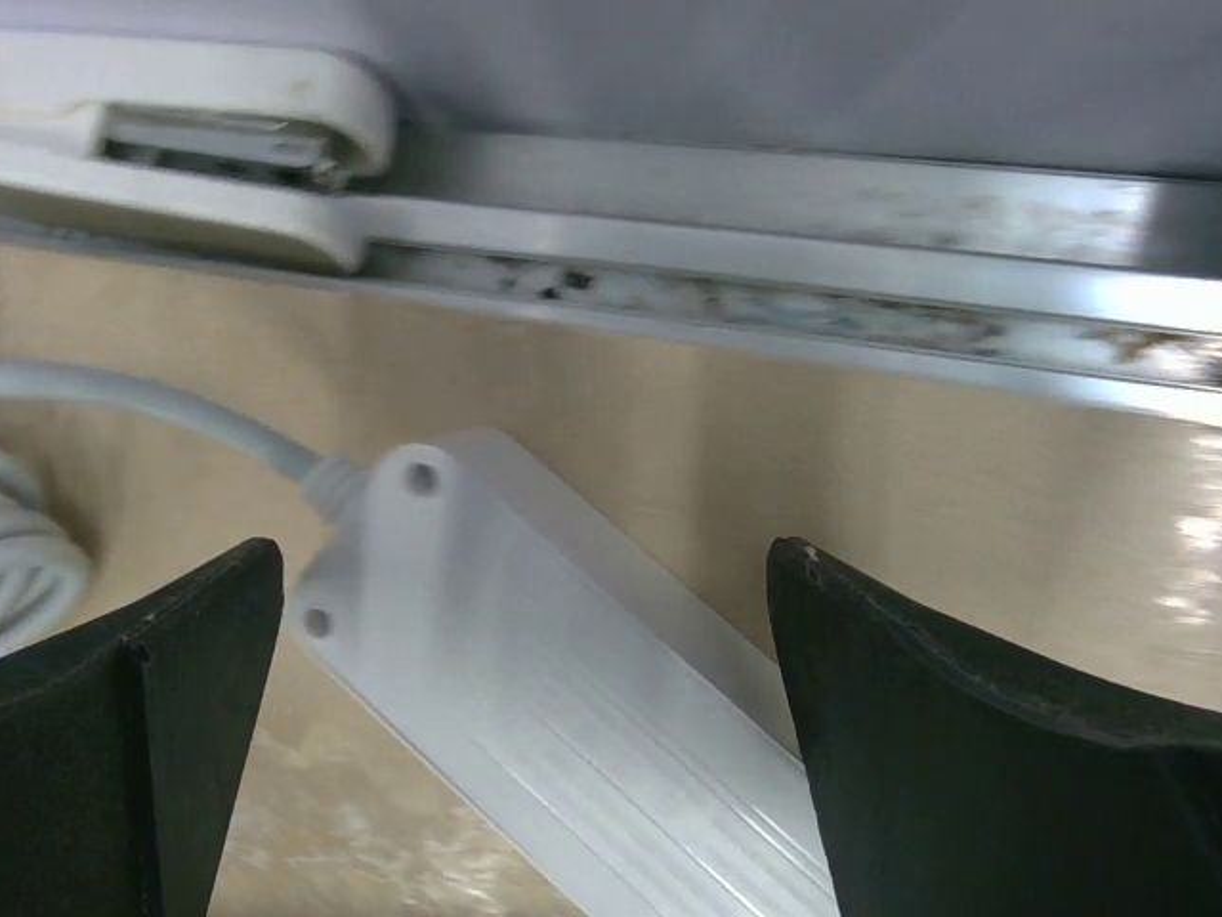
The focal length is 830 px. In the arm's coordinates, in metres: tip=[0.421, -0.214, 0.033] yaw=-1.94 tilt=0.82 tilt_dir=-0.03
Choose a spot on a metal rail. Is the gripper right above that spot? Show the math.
Metal rail: pixel (854, 249)
Spot straight below the gripper: (524, 556)
Offset right in the picture ≈ 0.053 m
Offset up in the picture ≈ 0.056 m
Picture right, in the arm's axes = (cos(yaw), sin(yaw)) = (cos(-1.94), sin(-1.94)) = (-0.361, -0.933)
Picture up, in the arm's axes = (-sin(yaw), cos(yaw)) = (0.933, -0.361)
Move = offset right × picture right + offset up × picture up = 0.053 × (-0.361, -0.933) + 0.056 × (0.933, -0.361) = (0.033, -0.070) m
Target = tip + move = (0.421, -0.214) + (0.033, -0.070) = (0.454, -0.284) m
Distance to move = √(0.033² + (-0.070)²) = 0.077 m
Lined up (within 0.02 m)? 0.077 ≥ 0.02, so no
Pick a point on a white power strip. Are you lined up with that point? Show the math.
White power strip: pixel (568, 669)
Spot straight below the gripper: (524, 556)
Offset right in the picture ≈ 0.010 m
Offset up in the picture ≈ -0.019 m
Picture right, in the arm's axes = (cos(yaw), sin(yaw)) = (cos(-1.94), sin(-1.94)) = (-0.361, -0.933)
Picture up, in the arm's axes = (-sin(yaw), cos(yaw)) = (0.933, -0.361)
Move = offset right × picture right + offset up × picture up = 0.010 × (-0.361, -0.933) + (-0.019) × (0.933, -0.361) = (-0.021, -0.002) m
Target = tip + move = (0.421, -0.214) + (-0.021, -0.002) = (0.400, -0.216) m
Distance to move = √((-0.021)² + (-0.002)²) = 0.021 m
Lined up (within 0.02 m)? 0.021 ≥ 0.02, so no
